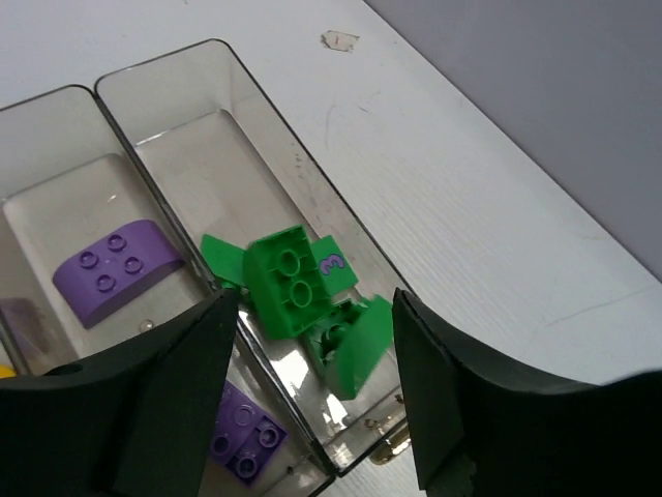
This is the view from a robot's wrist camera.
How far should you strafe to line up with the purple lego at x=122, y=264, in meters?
0.105 left
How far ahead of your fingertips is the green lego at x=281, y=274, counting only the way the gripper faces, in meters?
0.039
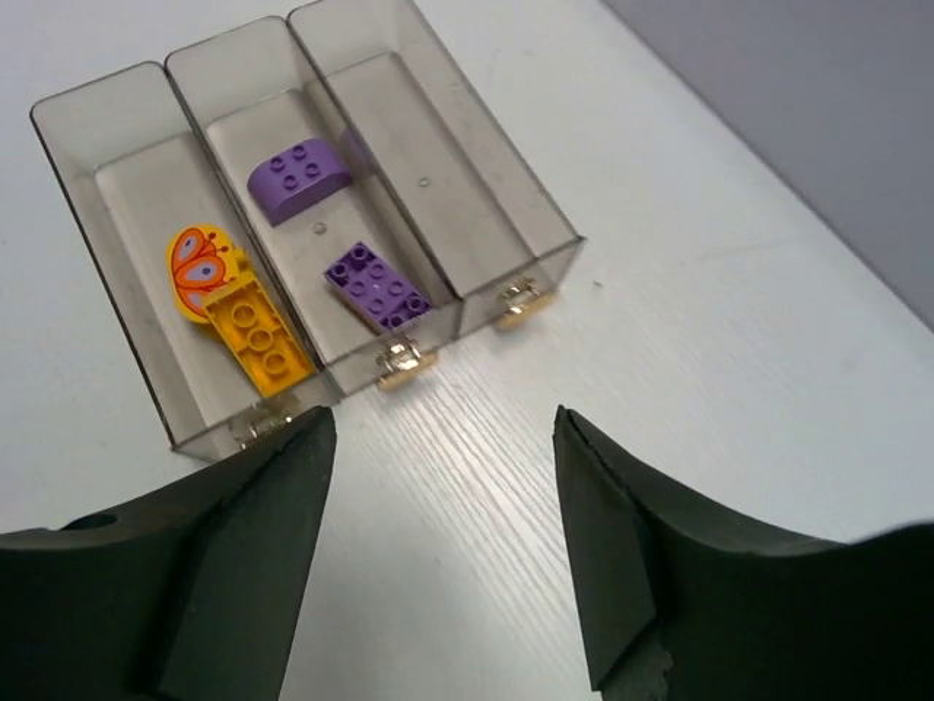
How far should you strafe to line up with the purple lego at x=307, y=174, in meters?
0.097 left
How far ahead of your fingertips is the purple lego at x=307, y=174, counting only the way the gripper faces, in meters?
0.238
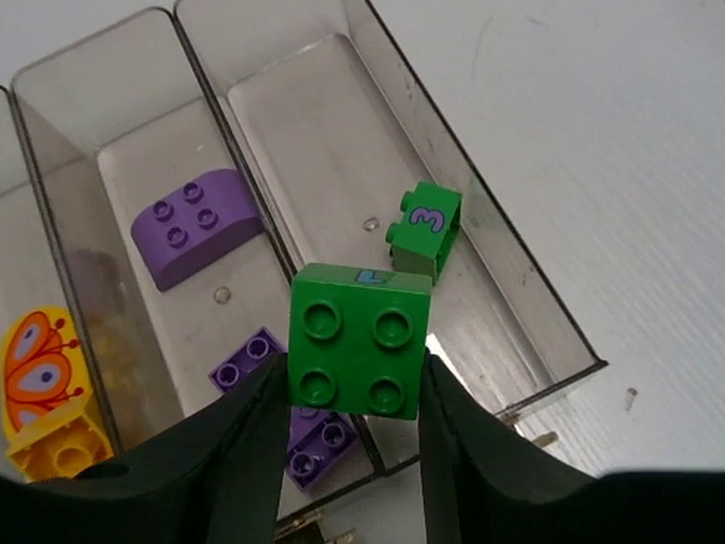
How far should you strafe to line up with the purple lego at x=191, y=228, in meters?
0.081 left
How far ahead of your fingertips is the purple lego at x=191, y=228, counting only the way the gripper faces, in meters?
0.112
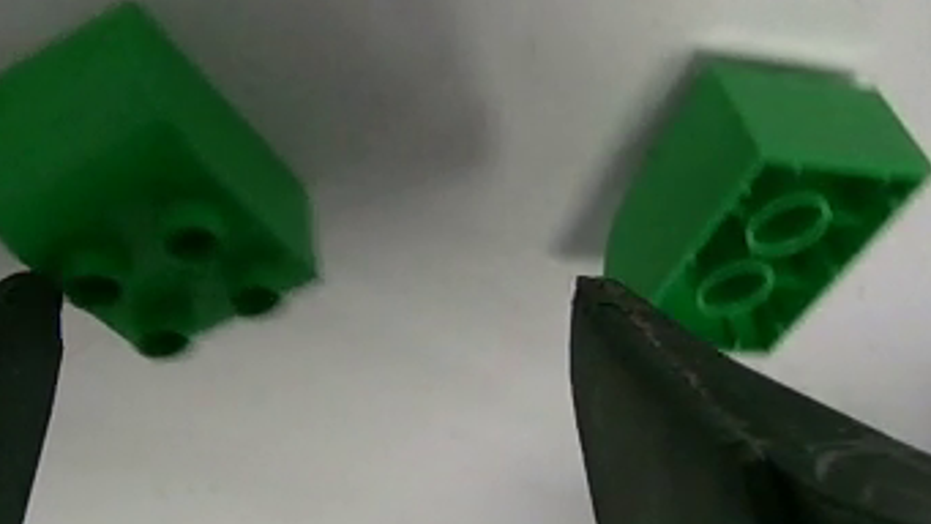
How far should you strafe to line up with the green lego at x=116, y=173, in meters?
0.025 left
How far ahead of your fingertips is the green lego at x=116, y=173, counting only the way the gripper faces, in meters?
0.008
